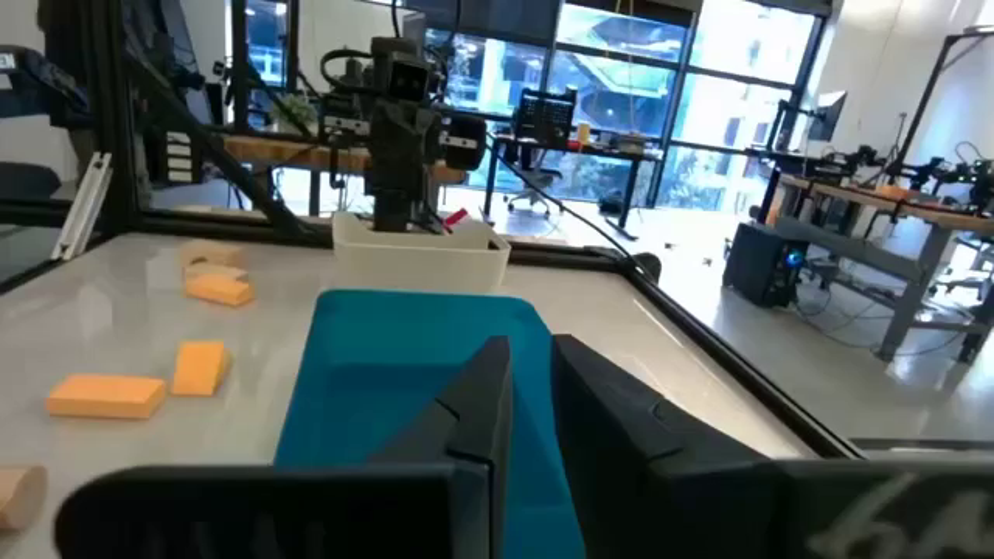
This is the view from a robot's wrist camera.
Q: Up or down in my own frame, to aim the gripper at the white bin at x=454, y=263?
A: down
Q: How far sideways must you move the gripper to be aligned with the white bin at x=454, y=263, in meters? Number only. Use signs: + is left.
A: +0.054
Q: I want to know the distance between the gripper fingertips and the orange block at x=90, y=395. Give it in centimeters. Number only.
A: 36.7
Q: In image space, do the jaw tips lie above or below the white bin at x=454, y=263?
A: below
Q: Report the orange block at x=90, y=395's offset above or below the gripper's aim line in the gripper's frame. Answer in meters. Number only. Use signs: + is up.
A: -0.138
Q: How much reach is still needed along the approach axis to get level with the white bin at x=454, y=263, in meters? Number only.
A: 0.413
